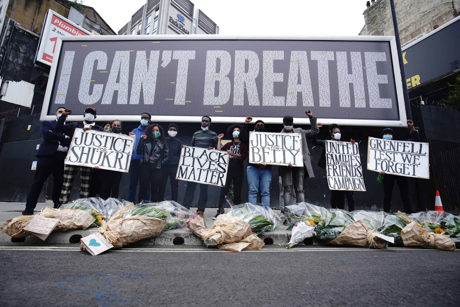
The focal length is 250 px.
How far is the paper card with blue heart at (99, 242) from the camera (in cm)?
258.8
